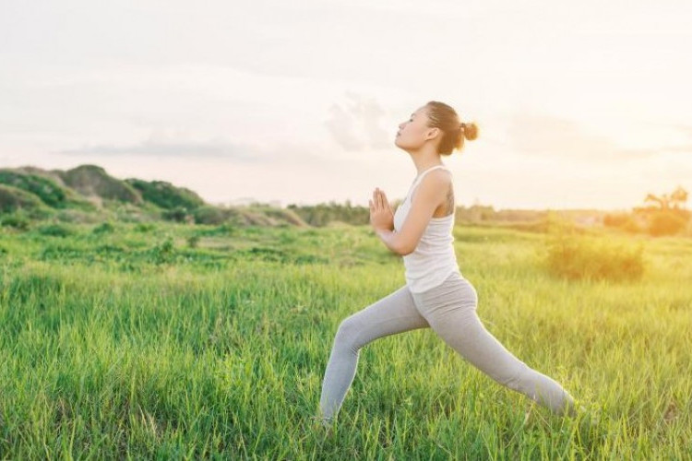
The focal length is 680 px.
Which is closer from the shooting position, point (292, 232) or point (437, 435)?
point (437, 435)

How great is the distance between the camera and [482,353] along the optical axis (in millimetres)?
3670

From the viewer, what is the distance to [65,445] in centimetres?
330

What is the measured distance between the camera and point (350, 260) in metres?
12.7

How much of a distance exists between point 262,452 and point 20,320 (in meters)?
4.06

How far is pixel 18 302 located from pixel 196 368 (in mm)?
3533

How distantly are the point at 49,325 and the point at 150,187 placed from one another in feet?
95.9

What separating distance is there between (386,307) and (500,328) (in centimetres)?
330

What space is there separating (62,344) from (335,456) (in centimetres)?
292

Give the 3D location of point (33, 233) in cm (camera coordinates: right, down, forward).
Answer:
(-743, 8, 1609)

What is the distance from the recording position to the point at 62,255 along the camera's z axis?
468 inches

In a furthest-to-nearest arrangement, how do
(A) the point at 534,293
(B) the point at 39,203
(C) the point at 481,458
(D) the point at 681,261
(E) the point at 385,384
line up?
(B) the point at 39,203, (D) the point at 681,261, (A) the point at 534,293, (E) the point at 385,384, (C) the point at 481,458

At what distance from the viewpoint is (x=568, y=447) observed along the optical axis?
349 centimetres

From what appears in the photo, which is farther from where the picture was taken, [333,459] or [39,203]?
[39,203]

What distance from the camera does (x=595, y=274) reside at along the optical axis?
1123 cm

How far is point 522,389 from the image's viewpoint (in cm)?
371

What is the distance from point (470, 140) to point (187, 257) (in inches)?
367

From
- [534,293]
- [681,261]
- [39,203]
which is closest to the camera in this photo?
[534,293]

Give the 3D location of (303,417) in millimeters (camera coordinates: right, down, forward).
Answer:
(-257, 1119, 4051)

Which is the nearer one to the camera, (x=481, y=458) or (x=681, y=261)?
(x=481, y=458)

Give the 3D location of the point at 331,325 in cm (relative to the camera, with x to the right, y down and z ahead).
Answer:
(-14, 90, 647)

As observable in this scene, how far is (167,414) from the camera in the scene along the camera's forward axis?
409cm

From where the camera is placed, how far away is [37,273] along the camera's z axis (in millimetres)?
8273
